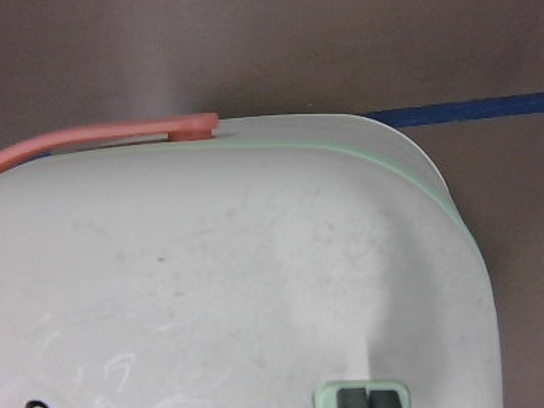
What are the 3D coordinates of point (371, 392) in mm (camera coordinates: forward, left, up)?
(155, -25, -47)

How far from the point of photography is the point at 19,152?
21.3cm

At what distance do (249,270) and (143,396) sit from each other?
0.158ft

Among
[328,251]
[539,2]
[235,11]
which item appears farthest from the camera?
[235,11]

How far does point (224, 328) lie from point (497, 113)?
211 millimetres

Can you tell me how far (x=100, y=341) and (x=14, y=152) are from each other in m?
0.077

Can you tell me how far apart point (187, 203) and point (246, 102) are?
7.19 inches

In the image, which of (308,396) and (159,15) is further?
(159,15)

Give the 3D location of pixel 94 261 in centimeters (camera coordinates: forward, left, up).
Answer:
(17.3, 4.8, -1.5)

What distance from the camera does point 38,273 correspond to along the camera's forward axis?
176mm

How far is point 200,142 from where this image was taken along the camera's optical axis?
0.189 meters

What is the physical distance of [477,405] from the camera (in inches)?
6.54

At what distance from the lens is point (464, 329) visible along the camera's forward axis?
0.163 meters

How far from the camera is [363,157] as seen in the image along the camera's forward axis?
0.570 feet

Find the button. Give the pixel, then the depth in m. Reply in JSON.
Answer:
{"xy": [325, 407], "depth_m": 0.167}

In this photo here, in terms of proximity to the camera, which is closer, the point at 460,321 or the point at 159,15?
the point at 460,321

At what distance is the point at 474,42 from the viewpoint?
12.19 inches

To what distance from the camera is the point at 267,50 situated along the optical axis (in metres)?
0.333
